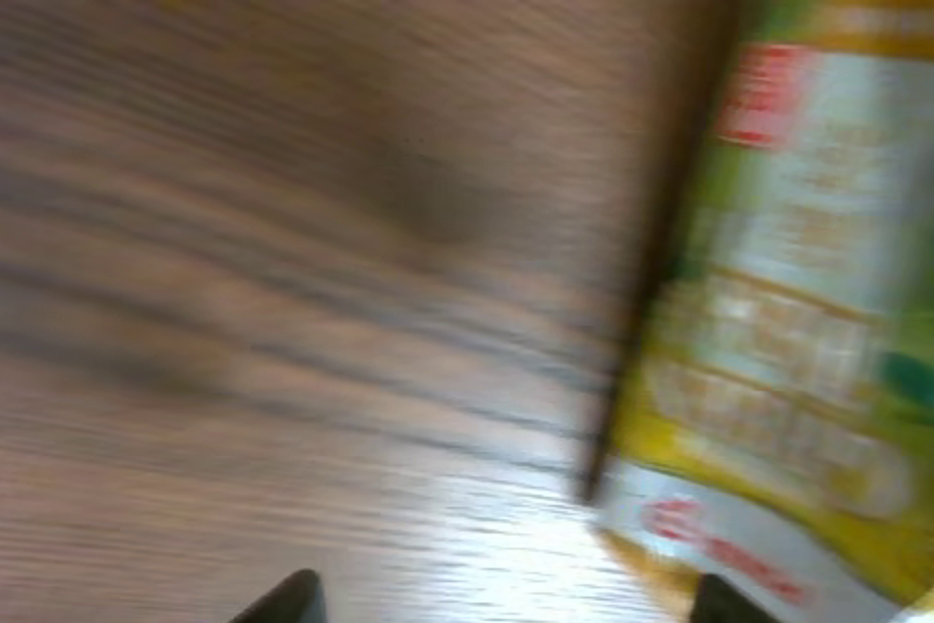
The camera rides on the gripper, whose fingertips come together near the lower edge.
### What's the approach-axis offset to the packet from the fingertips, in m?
about 0.019 m

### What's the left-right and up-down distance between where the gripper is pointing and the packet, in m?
right by 0.052 m, up by 0.028 m

